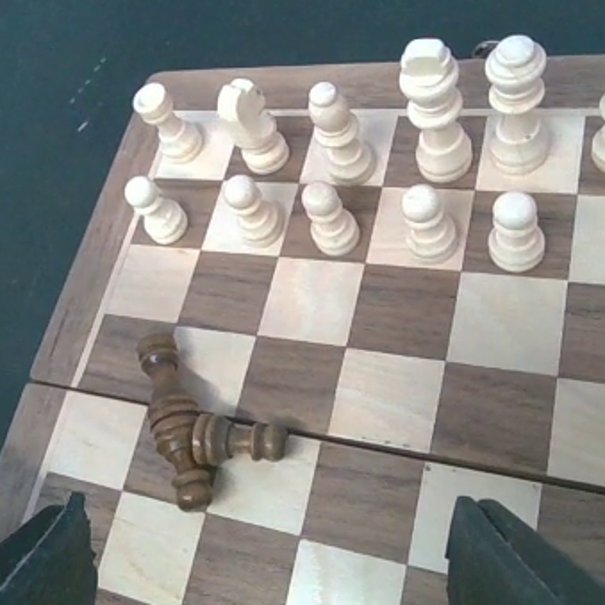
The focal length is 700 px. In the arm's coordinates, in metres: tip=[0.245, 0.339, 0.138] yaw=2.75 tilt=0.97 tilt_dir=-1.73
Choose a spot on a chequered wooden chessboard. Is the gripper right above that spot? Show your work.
Chequered wooden chessboard: at (314, 564)
Spot straight below the gripper: (395, 598)
Error right in the picture ≈ -0.022 m
Error up in the picture ≈ 0.009 m
Picture right, in the arm's axes = (cos(yaw), sin(yaw)) = (cos(2.75), sin(2.75)) = (-0.924, 0.382)
Picture up, in the arm's axes = (-sin(yaw), cos(yaw)) = (-0.382, -0.924)
Move = error right × picture right + error up × picture up = -0.022 × (-0.924, 0.382) + 0.009 × (-0.382, -0.924) = (0.017, -0.017) m
New position = tip + move = (0.245, 0.339) + (0.017, -0.017) = (0.262, 0.322) m
Length of the move = √(0.017² + (-0.017)²) = 0.024 m
Lined up (within 0.02 m)? 0.024 ≥ 0.02, so no
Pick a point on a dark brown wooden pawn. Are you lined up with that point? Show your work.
Dark brown wooden pawn: at (172, 411)
Spot straight below the gripper: (395, 598)
Error right in the picture ≈ -0.059 m
Error up in the picture ≈ 0.052 m
Picture right, in the arm's axes = (cos(yaw), sin(yaw)) = (cos(2.75), sin(2.75)) = (-0.924, 0.382)
Picture up, in the arm's axes = (-sin(yaw), cos(yaw)) = (-0.382, -0.924)
Move = error right × picture right + error up × picture up = -0.059 × (-0.924, 0.382) + 0.052 × (-0.382, -0.924) = (0.035, -0.071) m
New position = tip + move = (0.245, 0.339) + (0.035, -0.071) = (0.280, 0.268) m
Length of the move = √(0.035² + (-0.071)²) = 0.079 m
Lined up (within 0.02 m)? 0.079 ≥ 0.02, so no
